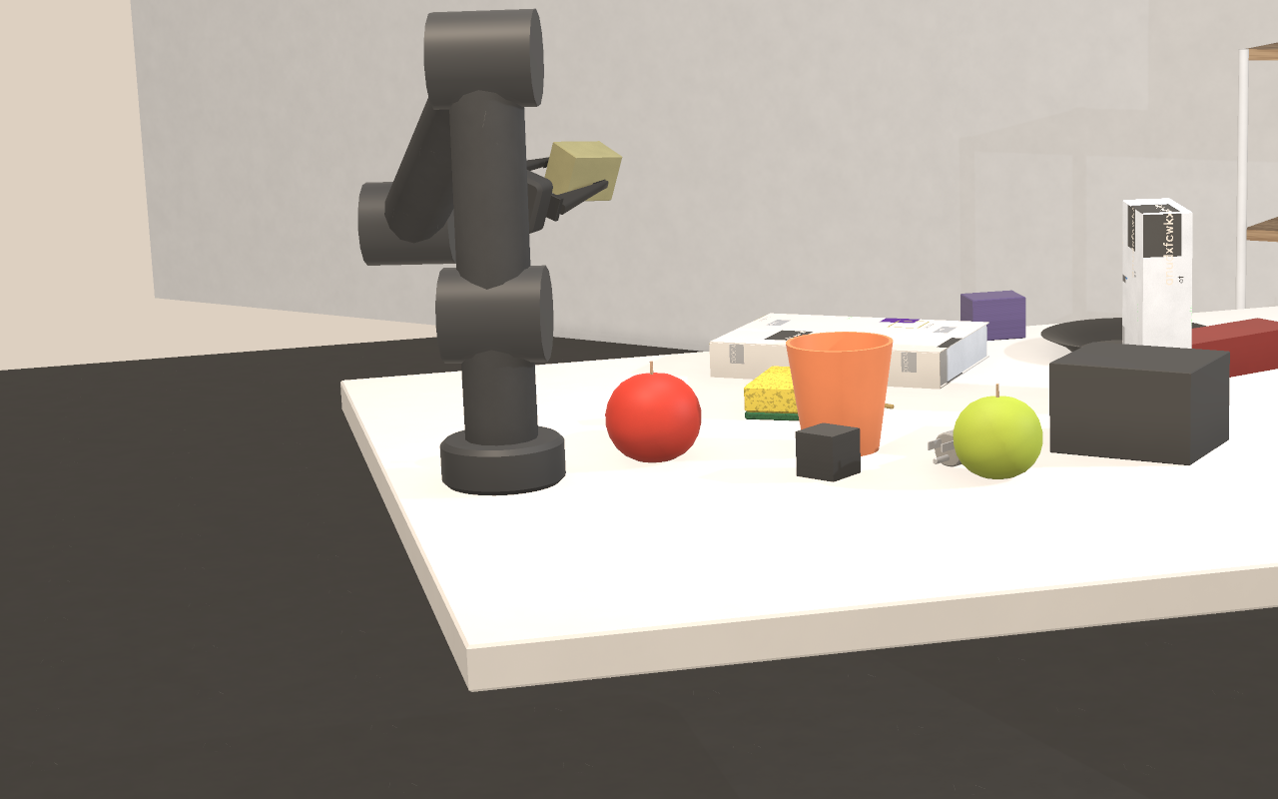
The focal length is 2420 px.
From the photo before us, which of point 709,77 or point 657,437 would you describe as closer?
point 657,437

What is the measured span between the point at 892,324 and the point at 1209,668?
160.7 centimetres

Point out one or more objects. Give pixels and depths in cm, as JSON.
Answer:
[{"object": "book", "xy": [913, 350], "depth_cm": 214.8}, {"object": "box", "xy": [1156, 273], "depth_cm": 197.5}]

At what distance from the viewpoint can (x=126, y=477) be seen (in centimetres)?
517.3

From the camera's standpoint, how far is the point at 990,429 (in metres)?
1.784

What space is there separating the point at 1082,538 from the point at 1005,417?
164 mm

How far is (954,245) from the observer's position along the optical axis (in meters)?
5.809

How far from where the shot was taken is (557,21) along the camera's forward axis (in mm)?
6381

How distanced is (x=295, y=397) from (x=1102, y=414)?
167.34 inches

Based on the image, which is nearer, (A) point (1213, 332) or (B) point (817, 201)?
(A) point (1213, 332)

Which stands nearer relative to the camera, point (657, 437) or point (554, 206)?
point (657, 437)

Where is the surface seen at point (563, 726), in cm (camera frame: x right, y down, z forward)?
(-11.0, 47.8, 353.6)

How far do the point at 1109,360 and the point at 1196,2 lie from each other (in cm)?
366.2

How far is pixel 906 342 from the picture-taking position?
7.172ft

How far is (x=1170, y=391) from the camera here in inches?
72.01

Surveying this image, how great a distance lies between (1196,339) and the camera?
2.134 meters

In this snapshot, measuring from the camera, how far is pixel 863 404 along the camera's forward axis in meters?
1.890

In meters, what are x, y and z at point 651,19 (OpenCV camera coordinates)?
(0.032, -0.974, 6.203)
